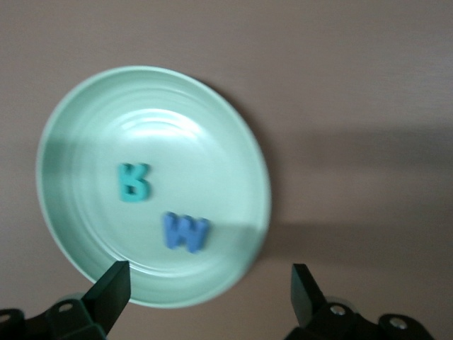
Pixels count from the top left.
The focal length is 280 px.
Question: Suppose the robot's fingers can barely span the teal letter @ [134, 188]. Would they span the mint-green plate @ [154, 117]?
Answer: no

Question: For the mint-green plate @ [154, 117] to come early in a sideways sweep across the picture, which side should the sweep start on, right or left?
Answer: left

